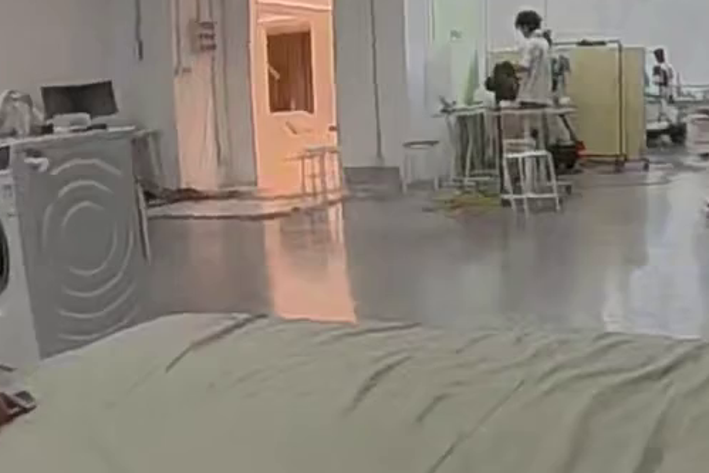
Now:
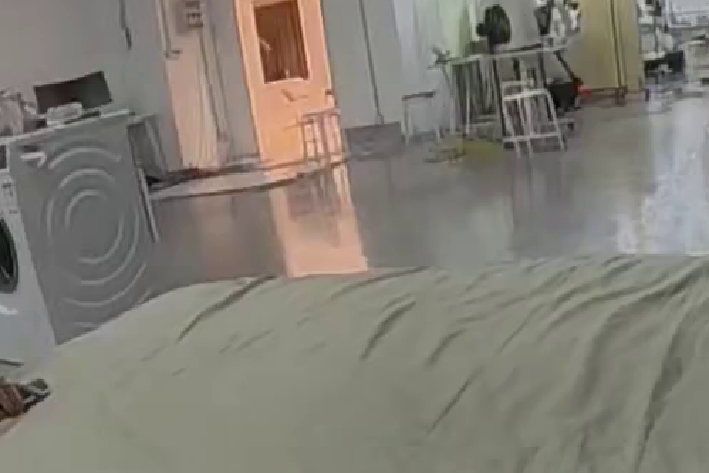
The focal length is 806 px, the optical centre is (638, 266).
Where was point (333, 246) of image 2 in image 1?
[321, 285]
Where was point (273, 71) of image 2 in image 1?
[279, 102]
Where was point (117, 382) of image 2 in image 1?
[105, 404]
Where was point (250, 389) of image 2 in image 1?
[236, 429]
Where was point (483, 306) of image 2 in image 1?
[472, 370]
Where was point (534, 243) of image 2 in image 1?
[523, 305]
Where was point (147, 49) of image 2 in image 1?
[157, 63]
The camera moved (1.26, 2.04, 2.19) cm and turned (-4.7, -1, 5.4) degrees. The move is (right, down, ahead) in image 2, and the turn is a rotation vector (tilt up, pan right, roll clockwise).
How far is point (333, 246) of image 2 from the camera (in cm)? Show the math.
Match in image 1: (321, 285)
Lens distortion: too large to triangulate
Depth by eye ≈ 402.2 cm
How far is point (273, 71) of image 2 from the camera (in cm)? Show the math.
Match in image 1: (279, 102)
Lens distortion: too large to triangulate
Depth by eye ≈ 739.2 cm
